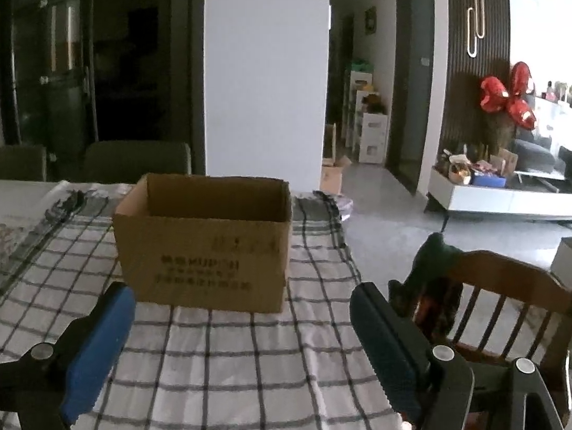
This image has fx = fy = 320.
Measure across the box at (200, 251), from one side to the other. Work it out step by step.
Real span ≈ 20.4 cm
Opposite edges: (198, 307), (204, 176)
Span in the image = √((204 - 198)² + (307 - 176)²) = 131 px
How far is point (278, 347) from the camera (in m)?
0.379
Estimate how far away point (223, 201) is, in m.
0.526
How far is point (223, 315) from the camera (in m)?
0.434
